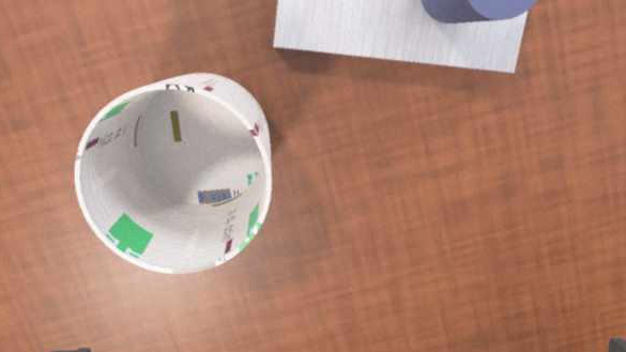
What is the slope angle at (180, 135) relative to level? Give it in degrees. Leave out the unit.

0

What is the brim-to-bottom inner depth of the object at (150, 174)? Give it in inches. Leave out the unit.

3

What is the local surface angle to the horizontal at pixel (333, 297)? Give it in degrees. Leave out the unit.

0

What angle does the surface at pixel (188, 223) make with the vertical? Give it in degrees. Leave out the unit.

1

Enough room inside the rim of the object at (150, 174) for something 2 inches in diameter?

Yep

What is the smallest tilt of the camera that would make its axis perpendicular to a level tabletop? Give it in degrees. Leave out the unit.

15

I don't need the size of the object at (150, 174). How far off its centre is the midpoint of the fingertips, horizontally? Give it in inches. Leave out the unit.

2

